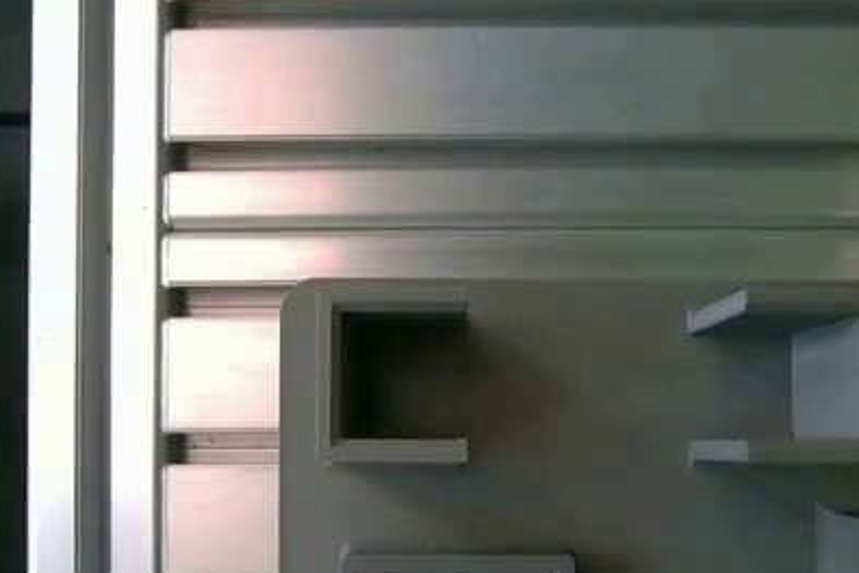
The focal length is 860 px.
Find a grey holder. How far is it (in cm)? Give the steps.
Pixel: (836, 330)
Edges: (790, 289), (790, 463)
Span in the image = 463 - 289 = 174 px
Actual span ≈ 3.8 cm
Distance from the camera = focal length · actual span / span in the image = 860 · 3.8 / 174 = 18.8 cm
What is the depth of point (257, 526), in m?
0.231
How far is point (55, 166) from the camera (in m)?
0.233
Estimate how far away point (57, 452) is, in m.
0.232
